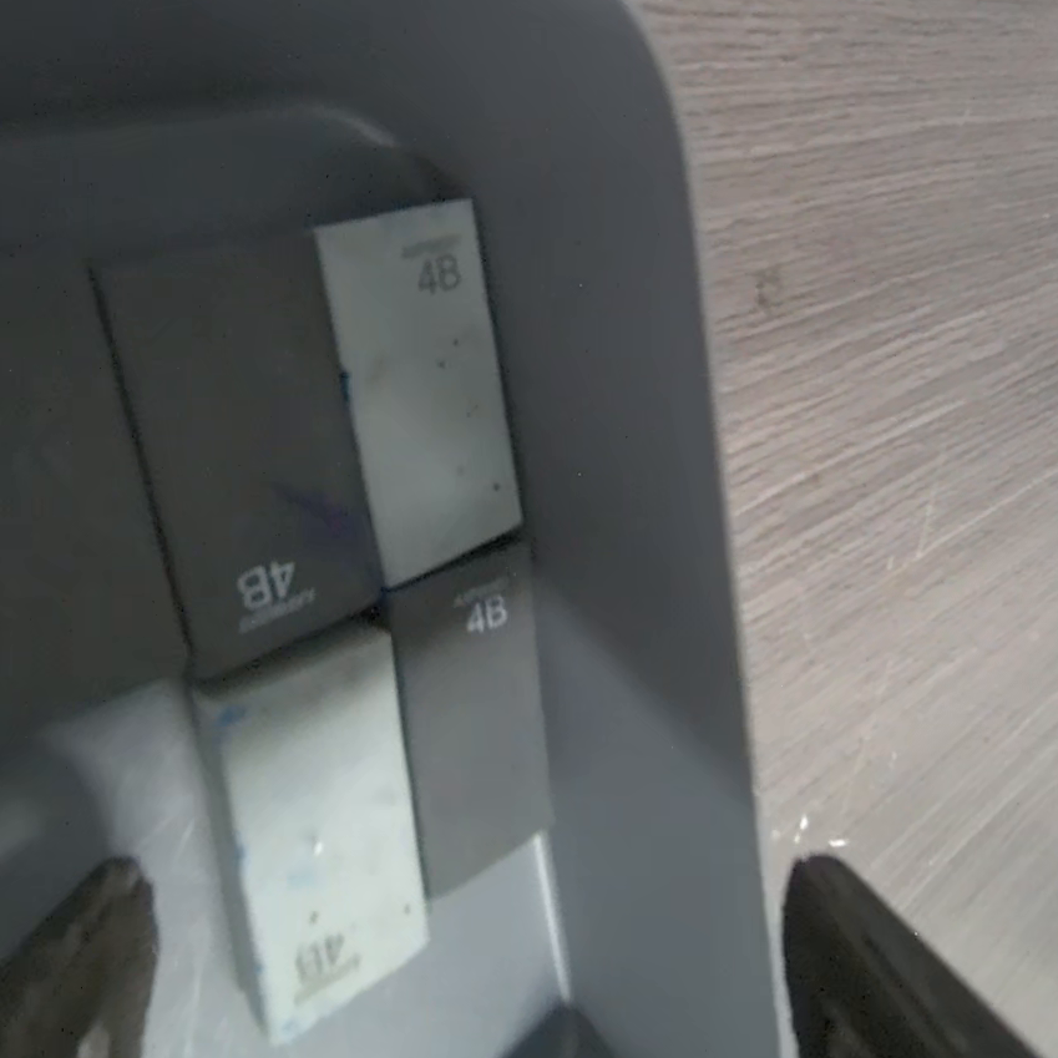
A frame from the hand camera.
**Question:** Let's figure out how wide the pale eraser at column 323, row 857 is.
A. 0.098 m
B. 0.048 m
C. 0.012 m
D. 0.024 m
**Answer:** D

